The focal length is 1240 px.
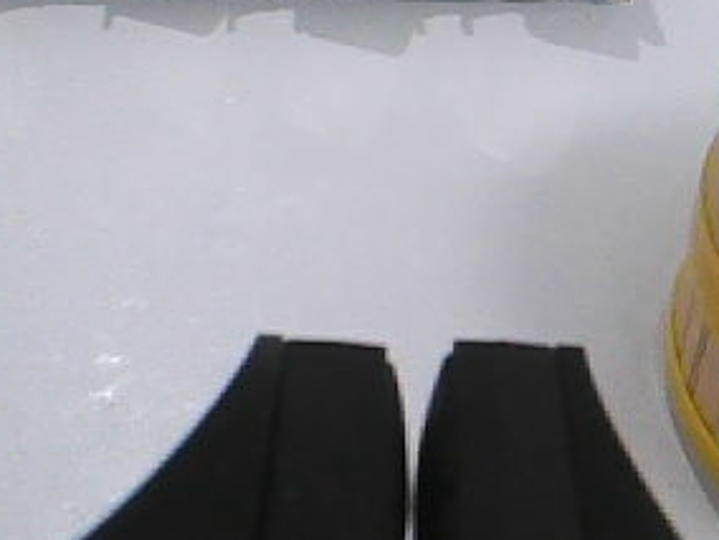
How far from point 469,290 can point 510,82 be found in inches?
5.81

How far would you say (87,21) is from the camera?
62.8 centimetres

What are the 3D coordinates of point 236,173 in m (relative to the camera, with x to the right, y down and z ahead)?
(-0.054, -0.042, 0.545)

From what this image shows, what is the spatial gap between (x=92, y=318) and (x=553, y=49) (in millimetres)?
276

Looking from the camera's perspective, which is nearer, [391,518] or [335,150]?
[391,518]

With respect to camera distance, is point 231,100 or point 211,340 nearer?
point 211,340

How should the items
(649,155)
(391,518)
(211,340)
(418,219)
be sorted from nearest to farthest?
(391,518) → (211,340) → (418,219) → (649,155)

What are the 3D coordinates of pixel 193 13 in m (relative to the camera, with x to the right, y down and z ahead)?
(-0.086, -0.132, 0.635)

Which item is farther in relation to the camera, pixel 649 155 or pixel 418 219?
pixel 649 155

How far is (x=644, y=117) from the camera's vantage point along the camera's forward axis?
0.580 m

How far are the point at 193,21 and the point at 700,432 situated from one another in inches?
13.36

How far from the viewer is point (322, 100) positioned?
1.918 ft

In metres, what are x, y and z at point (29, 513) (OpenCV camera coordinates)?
(-0.106, 0.078, 0.418)

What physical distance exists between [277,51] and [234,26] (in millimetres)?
32

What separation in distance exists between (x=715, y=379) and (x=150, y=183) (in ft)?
0.830

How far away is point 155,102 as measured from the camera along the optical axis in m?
0.581

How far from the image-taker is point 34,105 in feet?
1.894

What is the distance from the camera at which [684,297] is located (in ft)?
1.468

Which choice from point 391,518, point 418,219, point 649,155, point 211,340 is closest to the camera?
point 391,518

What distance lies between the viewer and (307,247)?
512 millimetres

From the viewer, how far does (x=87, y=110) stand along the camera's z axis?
575mm

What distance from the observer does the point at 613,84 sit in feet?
1.969

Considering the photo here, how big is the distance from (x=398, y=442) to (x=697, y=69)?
548 millimetres
